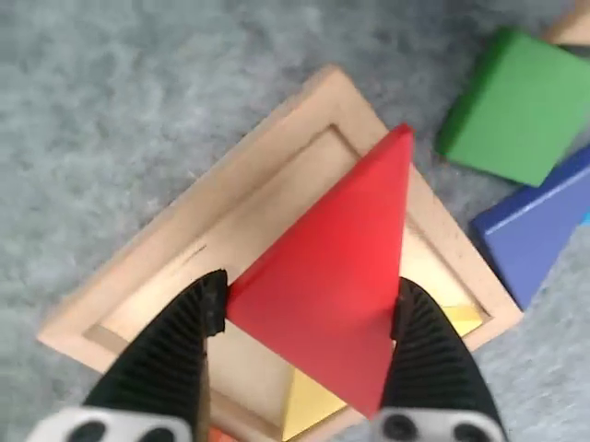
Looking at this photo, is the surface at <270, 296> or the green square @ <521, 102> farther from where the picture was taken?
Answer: the green square @ <521, 102>
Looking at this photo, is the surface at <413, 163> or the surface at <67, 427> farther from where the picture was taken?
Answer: the surface at <413, 163>
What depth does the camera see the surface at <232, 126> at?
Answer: 130 mm
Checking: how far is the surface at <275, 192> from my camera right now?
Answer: 141 mm
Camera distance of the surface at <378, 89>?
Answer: 135 mm
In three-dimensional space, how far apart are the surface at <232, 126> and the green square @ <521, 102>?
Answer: 94 mm
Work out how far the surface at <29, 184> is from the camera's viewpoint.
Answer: 122 mm
